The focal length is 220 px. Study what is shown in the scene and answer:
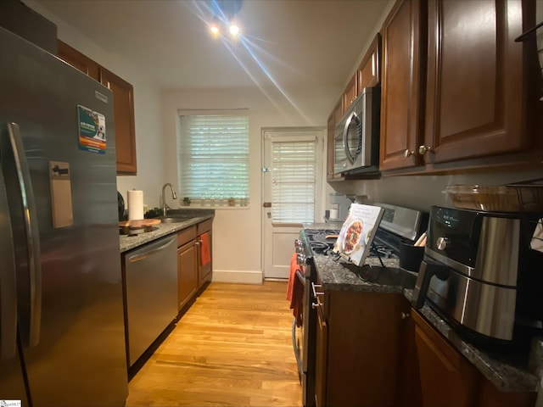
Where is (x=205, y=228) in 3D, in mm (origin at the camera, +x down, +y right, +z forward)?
(327, -858, 2914)

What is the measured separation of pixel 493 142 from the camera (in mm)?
609

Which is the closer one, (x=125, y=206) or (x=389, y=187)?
(x=389, y=187)

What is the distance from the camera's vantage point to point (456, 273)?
0.68 metres

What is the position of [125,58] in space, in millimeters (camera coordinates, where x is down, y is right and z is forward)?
(-1501, -1510, 2318)

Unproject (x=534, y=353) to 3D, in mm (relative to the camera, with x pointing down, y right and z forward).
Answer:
(358, 629, 534)

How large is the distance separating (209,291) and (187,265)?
0.73 m

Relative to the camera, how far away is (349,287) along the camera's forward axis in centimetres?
96

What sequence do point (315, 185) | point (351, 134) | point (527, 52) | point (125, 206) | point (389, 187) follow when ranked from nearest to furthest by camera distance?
1. point (527, 52)
2. point (351, 134)
3. point (389, 187)
4. point (125, 206)
5. point (315, 185)

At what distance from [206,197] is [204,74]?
1.55 m

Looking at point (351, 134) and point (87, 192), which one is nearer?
point (87, 192)

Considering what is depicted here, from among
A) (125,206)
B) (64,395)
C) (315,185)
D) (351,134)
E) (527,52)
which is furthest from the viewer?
(315,185)

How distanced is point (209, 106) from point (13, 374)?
2.96 m

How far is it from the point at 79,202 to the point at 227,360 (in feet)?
5.02

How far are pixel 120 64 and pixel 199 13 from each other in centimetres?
119

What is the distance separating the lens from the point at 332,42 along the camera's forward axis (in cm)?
201

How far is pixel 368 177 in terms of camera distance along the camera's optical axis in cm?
218

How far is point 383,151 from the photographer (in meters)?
1.24

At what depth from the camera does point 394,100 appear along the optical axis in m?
1.12

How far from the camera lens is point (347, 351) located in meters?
1.01

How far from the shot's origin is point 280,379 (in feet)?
5.17

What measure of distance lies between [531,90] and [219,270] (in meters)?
3.25
